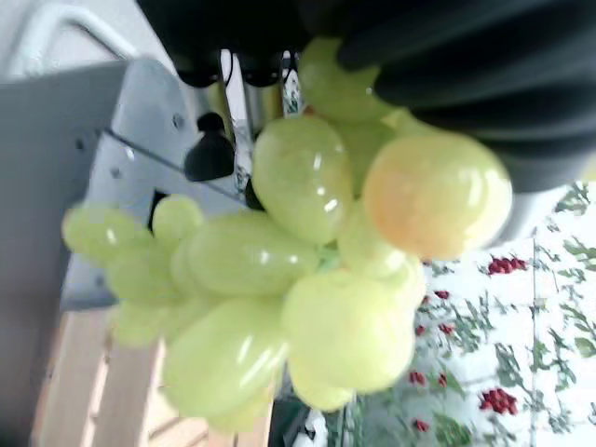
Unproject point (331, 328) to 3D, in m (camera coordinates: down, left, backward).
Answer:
(0.019, -0.006, -0.064)

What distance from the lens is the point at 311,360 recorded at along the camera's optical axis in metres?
0.067

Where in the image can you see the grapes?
(307, 278)

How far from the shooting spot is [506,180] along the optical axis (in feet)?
0.190

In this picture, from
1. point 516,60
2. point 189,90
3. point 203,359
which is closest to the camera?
point 516,60

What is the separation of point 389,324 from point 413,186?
1.19 inches

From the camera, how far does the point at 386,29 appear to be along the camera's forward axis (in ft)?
0.170

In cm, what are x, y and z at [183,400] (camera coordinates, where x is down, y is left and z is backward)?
(3.7, 2.8, -6.7)

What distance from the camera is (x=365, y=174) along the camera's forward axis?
0.074 metres

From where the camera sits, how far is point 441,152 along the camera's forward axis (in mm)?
57

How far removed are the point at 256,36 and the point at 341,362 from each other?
0.285ft

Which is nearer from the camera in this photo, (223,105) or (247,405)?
(247,405)

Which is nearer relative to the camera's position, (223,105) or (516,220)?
(516,220)

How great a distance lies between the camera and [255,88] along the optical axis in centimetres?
11.7

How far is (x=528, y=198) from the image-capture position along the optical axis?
65 millimetres

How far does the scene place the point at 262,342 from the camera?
0.072 m
